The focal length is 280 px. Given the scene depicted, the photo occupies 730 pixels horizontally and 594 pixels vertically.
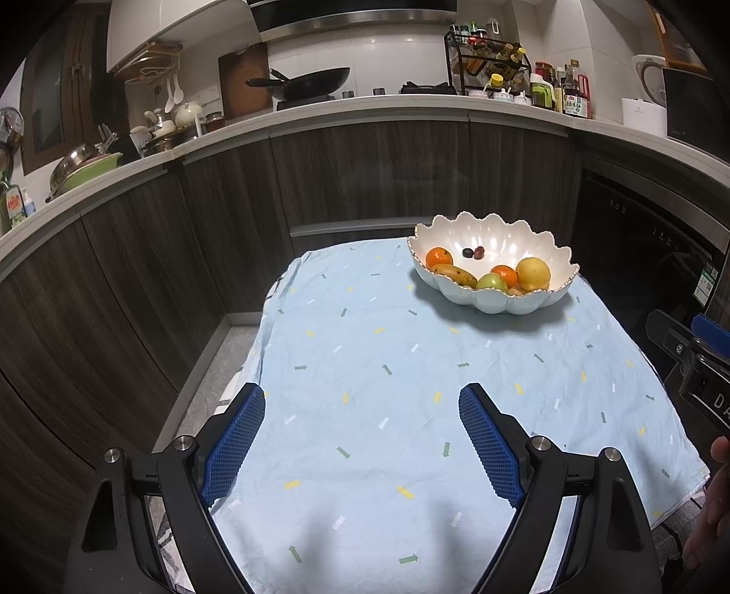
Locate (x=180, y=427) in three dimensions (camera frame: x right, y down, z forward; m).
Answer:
(-0.625, 0.402, 0.762)

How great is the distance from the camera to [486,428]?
0.270ft

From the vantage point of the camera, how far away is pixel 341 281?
472mm

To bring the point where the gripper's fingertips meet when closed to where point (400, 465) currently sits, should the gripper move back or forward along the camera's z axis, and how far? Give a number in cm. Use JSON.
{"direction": "forward", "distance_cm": 9.0}

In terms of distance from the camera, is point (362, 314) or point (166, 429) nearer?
point (362, 314)

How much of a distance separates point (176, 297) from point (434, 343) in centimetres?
84.5

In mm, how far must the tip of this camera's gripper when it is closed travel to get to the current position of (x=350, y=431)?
149

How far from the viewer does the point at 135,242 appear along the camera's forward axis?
592 millimetres

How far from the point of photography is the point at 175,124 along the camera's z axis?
3.028 ft

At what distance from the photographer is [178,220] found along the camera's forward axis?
2.542ft

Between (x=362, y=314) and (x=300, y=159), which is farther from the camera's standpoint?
(x=300, y=159)

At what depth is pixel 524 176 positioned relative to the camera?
697 mm

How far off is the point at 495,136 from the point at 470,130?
7.9 centimetres

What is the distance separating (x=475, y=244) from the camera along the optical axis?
19.82 inches

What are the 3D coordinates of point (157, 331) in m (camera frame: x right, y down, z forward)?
(-0.630, 0.062, 0.698)

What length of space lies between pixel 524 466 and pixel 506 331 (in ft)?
1.046

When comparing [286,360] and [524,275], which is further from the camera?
[524,275]

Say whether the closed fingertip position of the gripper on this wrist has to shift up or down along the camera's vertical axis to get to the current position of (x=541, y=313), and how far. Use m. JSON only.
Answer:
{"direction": "up", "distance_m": 0.032}

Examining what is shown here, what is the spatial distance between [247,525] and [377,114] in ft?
2.866

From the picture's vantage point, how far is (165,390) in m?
0.713

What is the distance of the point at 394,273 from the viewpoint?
0.481m

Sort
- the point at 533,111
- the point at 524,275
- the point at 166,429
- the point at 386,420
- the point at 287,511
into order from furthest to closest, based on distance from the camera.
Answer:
the point at 166,429, the point at 533,111, the point at 524,275, the point at 386,420, the point at 287,511

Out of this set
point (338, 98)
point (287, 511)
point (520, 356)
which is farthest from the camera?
point (338, 98)

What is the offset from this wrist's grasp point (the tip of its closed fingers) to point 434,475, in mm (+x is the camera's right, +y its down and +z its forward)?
(63, 107, 78)

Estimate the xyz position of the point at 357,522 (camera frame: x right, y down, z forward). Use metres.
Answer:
(-0.003, 0.171, 0.181)

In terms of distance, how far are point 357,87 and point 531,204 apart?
2.967 ft

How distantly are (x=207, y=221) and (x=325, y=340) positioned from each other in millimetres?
787
